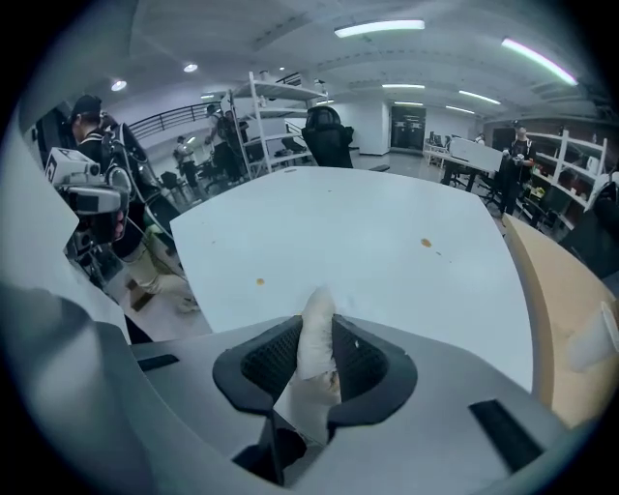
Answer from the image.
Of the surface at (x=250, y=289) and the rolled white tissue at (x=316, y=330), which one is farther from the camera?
The surface at (x=250, y=289) sits farther back.

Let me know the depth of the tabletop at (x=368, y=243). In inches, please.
It's about 7.6 in away.

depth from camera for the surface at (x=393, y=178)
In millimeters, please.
It's roughly 411 mm from the lens.

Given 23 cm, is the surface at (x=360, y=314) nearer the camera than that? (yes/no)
yes

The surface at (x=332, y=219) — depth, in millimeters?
That's 249 mm.

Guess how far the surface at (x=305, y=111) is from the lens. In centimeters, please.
Estimated at 213.0 cm.

